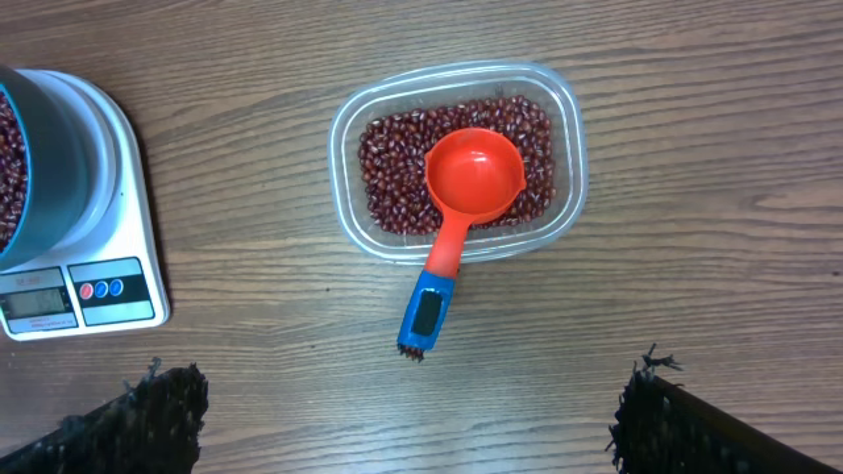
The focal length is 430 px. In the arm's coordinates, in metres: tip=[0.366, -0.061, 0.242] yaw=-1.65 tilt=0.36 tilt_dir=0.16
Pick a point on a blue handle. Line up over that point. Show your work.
Blue handle: pixel (431, 310)
Where the gripper would land: (444, 271)
Gap right in the image ≈ -0.007 m
Gap up in the image ≈ -0.023 m
Image right, in the arm's axes = (cos(yaw), sin(yaw)) = (cos(-1.65), sin(-1.65)) = (-0.079, -0.997)
Image up, in the arm's axes = (-sin(yaw), cos(yaw)) = (0.997, -0.079)
Move = gap right × image right + gap up × image up = -0.007 × (-0.079, -0.997) + (-0.023) × (0.997, -0.079) = (-0.022, 0.009) m
New position = tip + move = (0.366, -0.061) + (-0.022, 0.009) = (0.344, -0.052) m
Distance to move = √((-0.022)² + 0.009²) = 0.024 m
Lined up to begin with (within 0.02 m)? 0.024 ≥ 0.02, so no
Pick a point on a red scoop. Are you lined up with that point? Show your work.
Red scoop: pixel (470, 178)
Where the gripper would land: (444, 271)
Gap right in the image ≈ 0.017 m
Gap up in the image ≈ 0.057 m
Image right, in the arm's axes = (cos(yaw), sin(yaw)) = (cos(-1.65), sin(-1.65)) = (-0.079, -0.997)
Image up, in the arm's axes = (-sin(yaw), cos(yaw)) = (0.997, -0.079)
Move = gap right × image right + gap up × image up = 0.017 × (-0.079, -0.997) + 0.057 × (0.997, -0.079) = (0.055, -0.021) m
New position = tip + move = (0.366, -0.061) + (0.055, -0.021) = (0.421, -0.082) m
Distance to move = √(0.055² + (-0.021)²) = 0.059 m
Lined up (within 0.02 m)? 0.059 ≥ 0.02, so no
